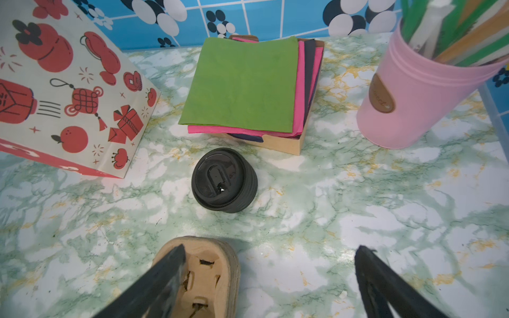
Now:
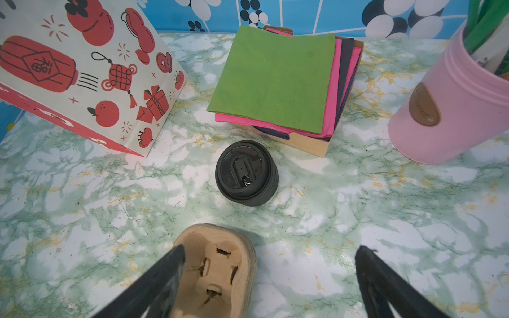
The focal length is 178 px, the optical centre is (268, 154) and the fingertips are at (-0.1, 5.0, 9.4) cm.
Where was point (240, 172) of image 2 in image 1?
[214, 180]
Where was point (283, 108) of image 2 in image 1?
[254, 112]
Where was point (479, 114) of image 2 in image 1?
[425, 97]
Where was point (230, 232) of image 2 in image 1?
[209, 241]
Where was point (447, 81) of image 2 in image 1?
[394, 69]
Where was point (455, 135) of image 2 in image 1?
[411, 119]
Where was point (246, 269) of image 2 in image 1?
[227, 275]
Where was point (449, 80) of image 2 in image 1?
[395, 69]
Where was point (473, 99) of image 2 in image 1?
[417, 84]
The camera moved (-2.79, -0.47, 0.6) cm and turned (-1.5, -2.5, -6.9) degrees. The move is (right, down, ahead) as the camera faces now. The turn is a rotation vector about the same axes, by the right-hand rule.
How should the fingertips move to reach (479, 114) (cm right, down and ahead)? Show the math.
In image 1: (425, 97)
Lens distortion: small
Corrected for the turn = (425, 97) rotated by (1.5, 2.5, 6.9) degrees = (447, 110)
Shift in x = 447 - 479 = -32 px
Pixels from centre = 447 - 268 = 179 px
Depth = (focal length * move right - pixels from centre * move ahead) / shift = (178 * (-2.79) - 179 * 0.6) / (-32) = (-496.62 - 107.4) / (-32) = -604.02 / (-32) = 18.9 cm
Right of the camera ≈ 22.5 cm
Down from the camera ≈ -3.9 cm
From the fingertips = (right, down, depth) - fingertips = (22.5, -3.9, 18.9) - (-0.1, 5.0, 9.4) = (22.6, -8.9, 9.5) cm
If I closed now, would that point be between the fingertips? no
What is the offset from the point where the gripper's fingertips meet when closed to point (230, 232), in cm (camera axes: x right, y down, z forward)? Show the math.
In image 1: (209, 241)
Lens distortion: small
Corrected for the turn = (209, 241) rotated by (1.5, 2.5, 6.9) degrees = (209, 227)
Shift in x = 209 - 230 = -21 px
Pixels from centre = 209 - 268 = -59 px
Depth = (focal length * move right - pixels from centre * move ahead) / shift = (178 * (-2.79) - (-59) * 0.6) / (-21) = (-496.62 - (-35.4)) / (-21) = -461.22 / (-21) = 22.0 cm
Right of the camera ≈ -4.7 cm
Down from the camera ≈ 9.2 cm
From the fingertips = (right, down, depth) - fingertips = (-4.7, 9.2, 22.0) - (-0.1, 5.0, 9.4) = (-4.6, 4.2, 12.6) cm
If I closed now, would that point be between the fingertips? no
